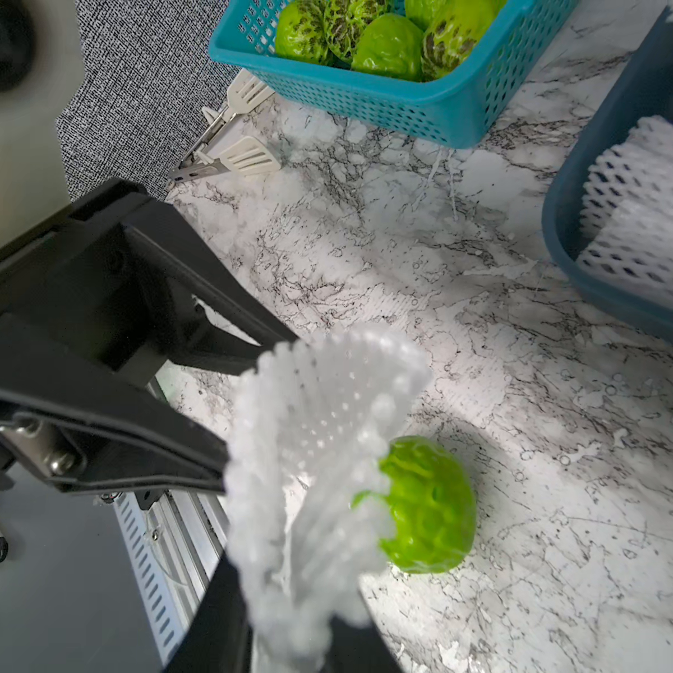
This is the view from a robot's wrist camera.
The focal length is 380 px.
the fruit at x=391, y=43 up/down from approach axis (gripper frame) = 14.7 centimetres up
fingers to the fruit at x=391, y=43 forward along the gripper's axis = 33.1 centimetres
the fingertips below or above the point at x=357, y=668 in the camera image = above
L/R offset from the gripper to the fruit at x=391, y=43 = 8.8 centimetres right
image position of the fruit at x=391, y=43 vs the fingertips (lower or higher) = higher
